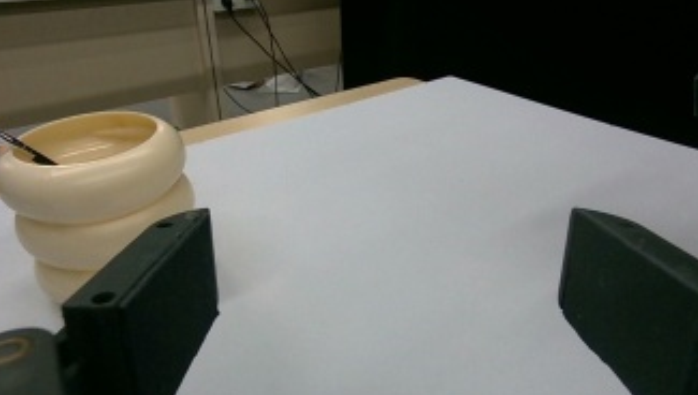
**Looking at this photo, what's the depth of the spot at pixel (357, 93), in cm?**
Close to 71.5 centimetres.

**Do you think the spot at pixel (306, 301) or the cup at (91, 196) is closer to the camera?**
It looks like the cup at (91, 196) is nearer.

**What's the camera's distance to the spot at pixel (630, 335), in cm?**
Around 8.0 centimetres.

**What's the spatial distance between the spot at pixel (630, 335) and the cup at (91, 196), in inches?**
Looks like 9.5 inches.

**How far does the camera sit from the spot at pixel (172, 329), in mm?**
Looks like 78 millimetres.

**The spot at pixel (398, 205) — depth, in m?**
Looks like 0.394 metres.

